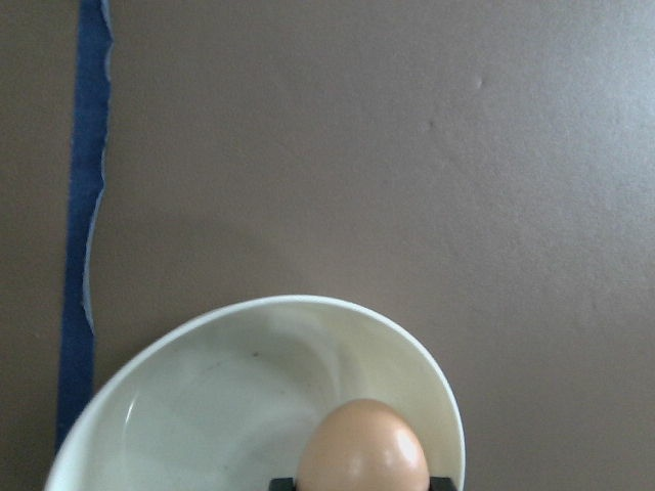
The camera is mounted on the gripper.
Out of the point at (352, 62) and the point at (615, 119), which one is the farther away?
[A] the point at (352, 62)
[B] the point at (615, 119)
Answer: B
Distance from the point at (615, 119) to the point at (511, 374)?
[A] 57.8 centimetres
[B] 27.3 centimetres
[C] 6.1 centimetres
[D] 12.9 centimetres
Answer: D
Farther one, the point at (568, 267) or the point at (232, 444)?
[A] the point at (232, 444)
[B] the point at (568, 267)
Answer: B
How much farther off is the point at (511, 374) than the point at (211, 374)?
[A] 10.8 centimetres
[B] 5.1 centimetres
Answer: B
